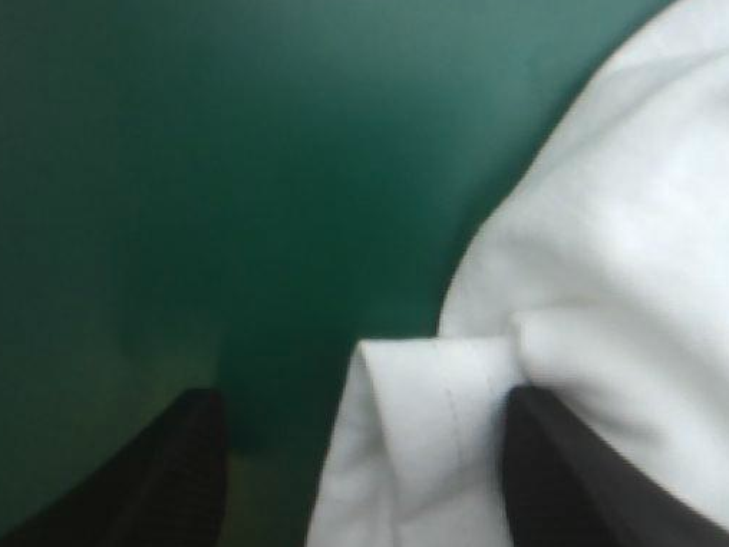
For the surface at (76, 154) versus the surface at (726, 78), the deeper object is the surface at (76, 154).
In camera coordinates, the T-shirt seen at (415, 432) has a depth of 12 cm.
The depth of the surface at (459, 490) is 12 cm.
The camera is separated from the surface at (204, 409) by 11 cm.
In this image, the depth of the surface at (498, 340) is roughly 12 cm.
